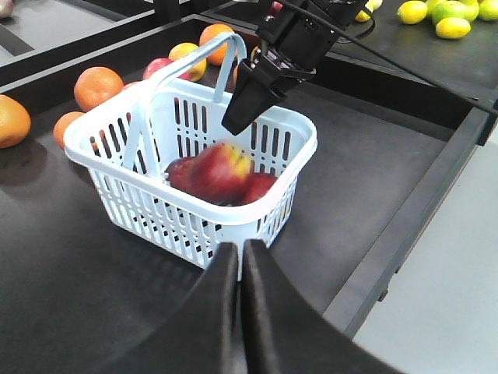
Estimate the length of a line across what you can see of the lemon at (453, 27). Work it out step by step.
True span ≈ 5.1 cm
Endpoints: (453, 17), (453, 38)
Span in the image = 38 - 17 = 21 px
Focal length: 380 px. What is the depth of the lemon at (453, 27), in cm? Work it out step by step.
Depth = focal length × true span / span in the image = 380 × 5.1 / 21 = 92.3 cm
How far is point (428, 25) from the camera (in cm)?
107.6
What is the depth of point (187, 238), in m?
0.481
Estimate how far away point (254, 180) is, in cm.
50.3
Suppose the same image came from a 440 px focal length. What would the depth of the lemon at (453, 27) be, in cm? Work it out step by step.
Depth = focal length × true span / span in the image = 440 × 5.1 / 21 = 106.9 cm
